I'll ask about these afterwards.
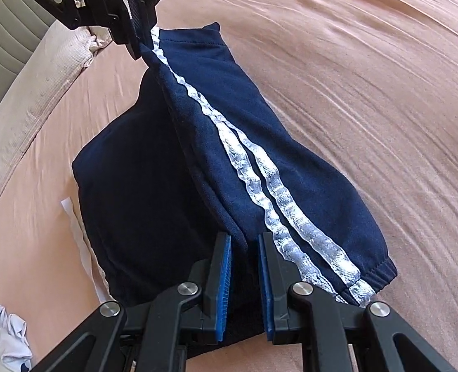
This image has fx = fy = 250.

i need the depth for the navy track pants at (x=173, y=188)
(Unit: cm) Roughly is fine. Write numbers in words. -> Twenty-one centimetres.
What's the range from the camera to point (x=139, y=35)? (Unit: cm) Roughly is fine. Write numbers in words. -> Sixteen centimetres.
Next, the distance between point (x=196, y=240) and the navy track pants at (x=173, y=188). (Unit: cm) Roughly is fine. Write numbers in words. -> Five centimetres.
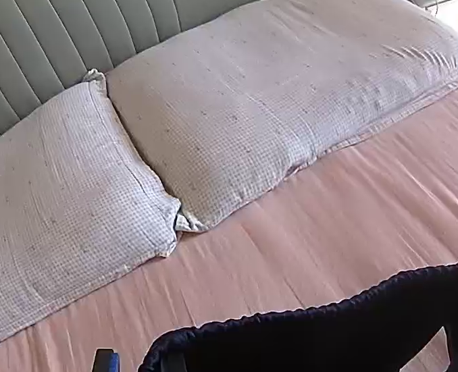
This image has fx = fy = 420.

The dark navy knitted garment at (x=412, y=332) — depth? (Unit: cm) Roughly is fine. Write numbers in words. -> Thirteen centimetres.
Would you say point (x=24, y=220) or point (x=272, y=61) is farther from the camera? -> Point (x=272, y=61).
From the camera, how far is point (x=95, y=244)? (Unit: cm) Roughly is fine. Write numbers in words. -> Fifty-four centimetres.
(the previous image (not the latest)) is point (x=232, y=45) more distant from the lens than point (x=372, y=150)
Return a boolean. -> True
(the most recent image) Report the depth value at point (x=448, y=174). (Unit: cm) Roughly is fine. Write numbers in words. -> Fifty-six centimetres.
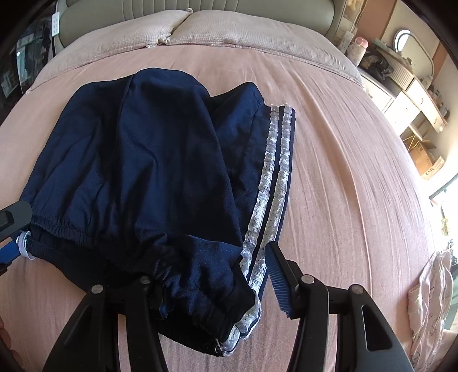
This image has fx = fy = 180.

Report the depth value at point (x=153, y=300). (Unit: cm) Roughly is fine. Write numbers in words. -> Seven centimetres.
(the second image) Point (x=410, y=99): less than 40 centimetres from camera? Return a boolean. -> False
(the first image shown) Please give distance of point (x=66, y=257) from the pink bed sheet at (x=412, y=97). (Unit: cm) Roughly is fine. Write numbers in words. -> Forty-two centimetres.
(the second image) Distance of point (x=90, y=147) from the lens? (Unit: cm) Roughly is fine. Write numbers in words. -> Sixty-five centimetres.
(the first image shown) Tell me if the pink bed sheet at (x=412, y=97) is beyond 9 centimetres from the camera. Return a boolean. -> True
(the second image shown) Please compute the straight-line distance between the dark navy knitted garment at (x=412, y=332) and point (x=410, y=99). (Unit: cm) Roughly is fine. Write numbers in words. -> Sixty-three centimetres.
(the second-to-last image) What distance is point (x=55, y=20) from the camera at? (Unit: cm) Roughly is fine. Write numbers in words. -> Sixty-eight centimetres.
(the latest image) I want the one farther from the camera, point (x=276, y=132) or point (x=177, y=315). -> Point (x=276, y=132).
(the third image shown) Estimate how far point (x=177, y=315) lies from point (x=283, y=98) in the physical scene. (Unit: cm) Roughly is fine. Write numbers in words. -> Thirty centimetres.
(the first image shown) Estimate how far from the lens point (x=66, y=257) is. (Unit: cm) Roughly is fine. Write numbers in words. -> Twenty-seven centimetres.
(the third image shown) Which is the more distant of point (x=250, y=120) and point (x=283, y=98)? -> Point (x=283, y=98).
